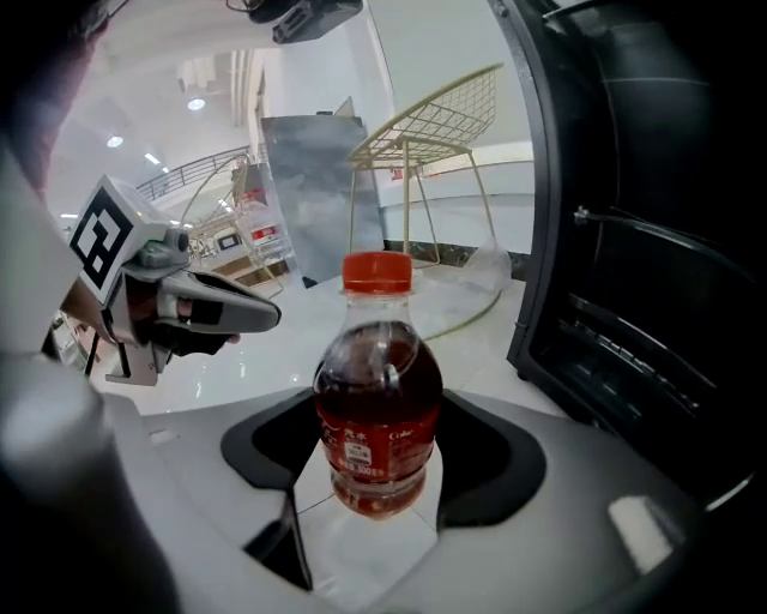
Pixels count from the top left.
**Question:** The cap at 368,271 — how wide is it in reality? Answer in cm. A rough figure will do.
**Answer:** Looks like 2 cm.

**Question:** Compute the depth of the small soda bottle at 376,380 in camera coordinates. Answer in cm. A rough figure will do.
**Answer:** Roughly 8 cm from the viewpoint.

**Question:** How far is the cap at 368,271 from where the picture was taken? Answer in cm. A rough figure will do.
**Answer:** 8 cm from the camera.

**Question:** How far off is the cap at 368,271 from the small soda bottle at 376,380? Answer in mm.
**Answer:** Just about 49 mm.

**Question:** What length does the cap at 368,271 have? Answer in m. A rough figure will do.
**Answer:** Around 0.03 m long.

